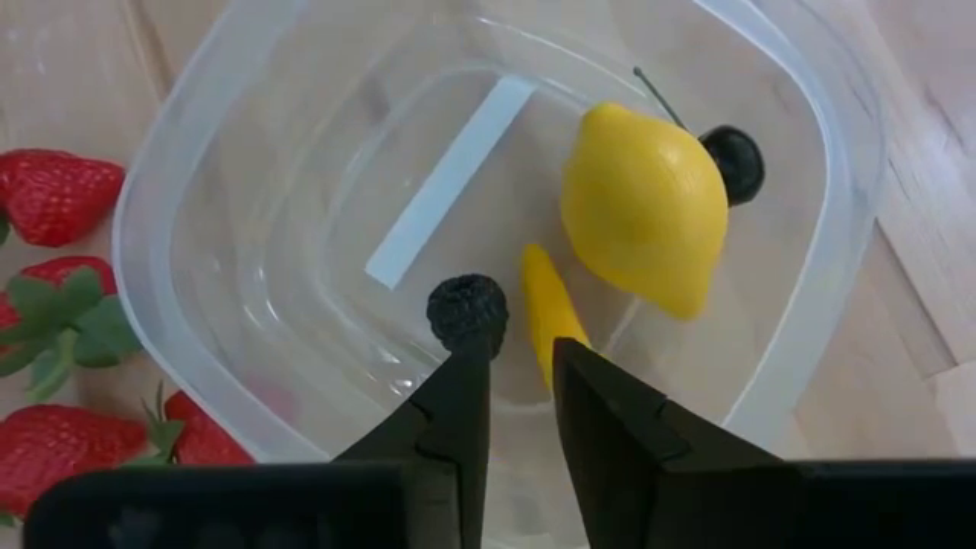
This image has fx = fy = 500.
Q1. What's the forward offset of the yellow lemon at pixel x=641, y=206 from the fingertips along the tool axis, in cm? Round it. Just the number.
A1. 3

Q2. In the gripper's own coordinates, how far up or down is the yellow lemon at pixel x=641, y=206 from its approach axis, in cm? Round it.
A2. 3 up

